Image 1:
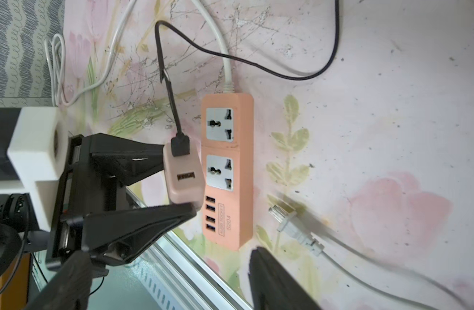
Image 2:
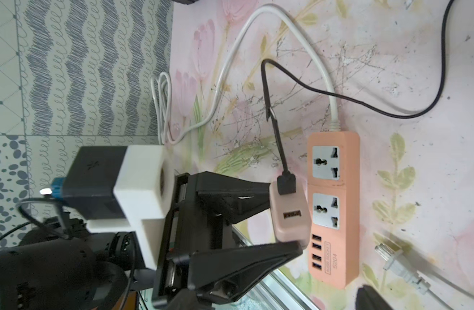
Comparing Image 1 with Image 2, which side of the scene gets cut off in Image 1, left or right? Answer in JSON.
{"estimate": "left"}
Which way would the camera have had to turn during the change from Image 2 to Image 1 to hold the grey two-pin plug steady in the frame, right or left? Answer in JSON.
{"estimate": "left"}
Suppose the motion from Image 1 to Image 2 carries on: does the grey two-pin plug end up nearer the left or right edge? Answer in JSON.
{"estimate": "right"}
